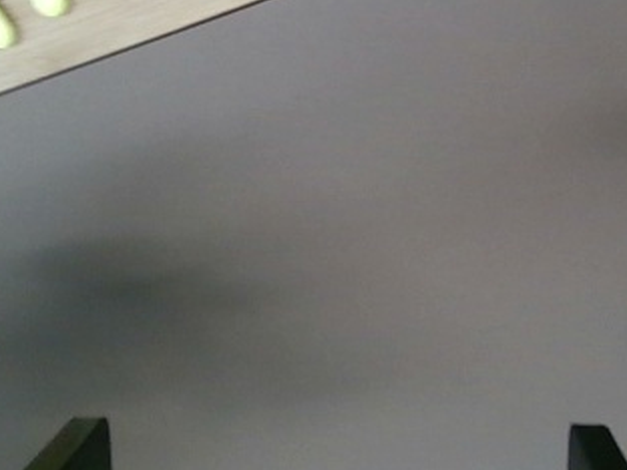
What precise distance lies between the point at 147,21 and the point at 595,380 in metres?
0.374

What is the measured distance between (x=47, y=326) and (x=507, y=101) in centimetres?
40.1

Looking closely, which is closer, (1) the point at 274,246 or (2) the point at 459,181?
(2) the point at 459,181

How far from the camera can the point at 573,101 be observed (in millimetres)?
437

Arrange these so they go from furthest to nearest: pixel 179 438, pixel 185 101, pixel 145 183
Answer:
pixel 179 438, pixel 145 183, pixel 185 101

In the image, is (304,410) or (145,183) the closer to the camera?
(145,183)

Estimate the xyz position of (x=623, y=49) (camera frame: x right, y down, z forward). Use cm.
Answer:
(17.5, -10.4, 41.5)

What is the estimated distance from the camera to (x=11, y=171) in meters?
0.584

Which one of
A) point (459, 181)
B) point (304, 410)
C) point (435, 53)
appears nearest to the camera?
point (435, 53)

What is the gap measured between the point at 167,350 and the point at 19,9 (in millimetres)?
266

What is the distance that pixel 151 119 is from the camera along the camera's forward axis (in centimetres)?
53.0

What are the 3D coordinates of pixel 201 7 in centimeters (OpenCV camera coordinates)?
(-6.8, -14.0, 47.5)

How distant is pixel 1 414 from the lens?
69.9 centimetres

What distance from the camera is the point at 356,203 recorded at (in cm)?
51.0

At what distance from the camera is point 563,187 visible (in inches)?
18.17

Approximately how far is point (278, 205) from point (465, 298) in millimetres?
139

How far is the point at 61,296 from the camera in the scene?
0.621 meters

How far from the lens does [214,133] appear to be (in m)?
0.520

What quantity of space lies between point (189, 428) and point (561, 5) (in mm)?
429

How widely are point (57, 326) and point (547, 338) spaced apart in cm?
37.4

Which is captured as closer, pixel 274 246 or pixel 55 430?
pixel 274 246

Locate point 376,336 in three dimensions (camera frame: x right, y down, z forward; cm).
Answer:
(4.5, 7.0, 55.0)

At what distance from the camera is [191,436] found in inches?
25.36
